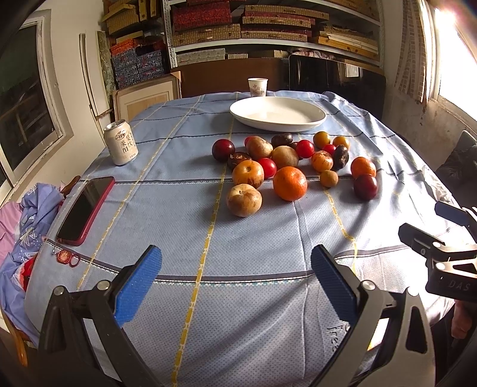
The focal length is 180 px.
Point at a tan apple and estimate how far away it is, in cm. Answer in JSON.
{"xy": [245, 200], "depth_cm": 20.7}
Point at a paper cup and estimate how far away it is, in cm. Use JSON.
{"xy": [258, 86], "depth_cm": 56.9}
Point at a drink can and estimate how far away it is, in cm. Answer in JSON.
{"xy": [120, 143], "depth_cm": 31.4}
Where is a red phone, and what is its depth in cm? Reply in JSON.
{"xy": [86, 205], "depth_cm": 24.9}
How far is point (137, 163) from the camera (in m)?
0.34
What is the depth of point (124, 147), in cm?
32.5
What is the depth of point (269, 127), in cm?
36.8
